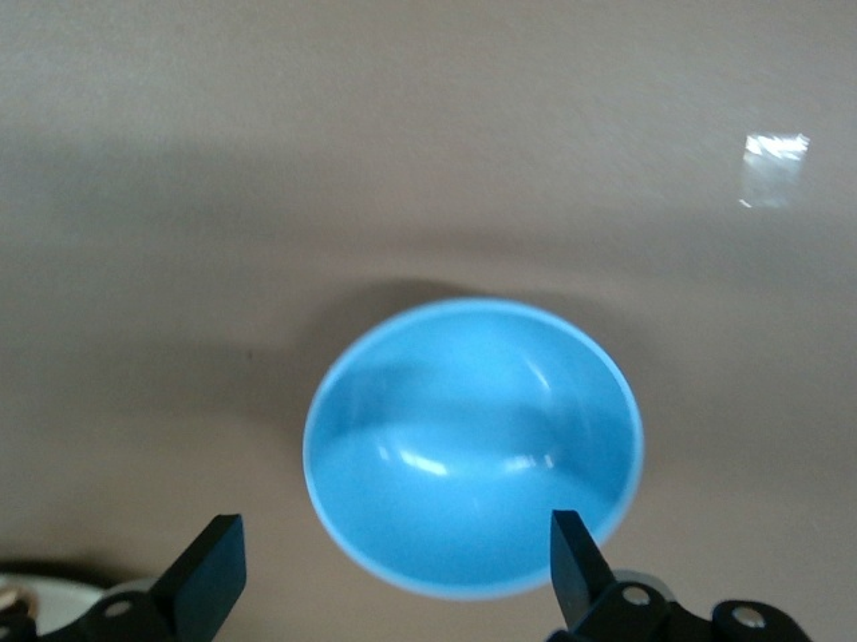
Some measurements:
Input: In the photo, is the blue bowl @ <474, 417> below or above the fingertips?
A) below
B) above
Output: B
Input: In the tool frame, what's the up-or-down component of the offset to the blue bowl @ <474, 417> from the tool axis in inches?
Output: 0.4 inches up
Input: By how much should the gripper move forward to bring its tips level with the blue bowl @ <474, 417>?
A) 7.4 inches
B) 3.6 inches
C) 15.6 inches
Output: B
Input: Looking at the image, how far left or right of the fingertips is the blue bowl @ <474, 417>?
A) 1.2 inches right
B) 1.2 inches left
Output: A
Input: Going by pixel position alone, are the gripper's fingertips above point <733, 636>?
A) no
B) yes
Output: B
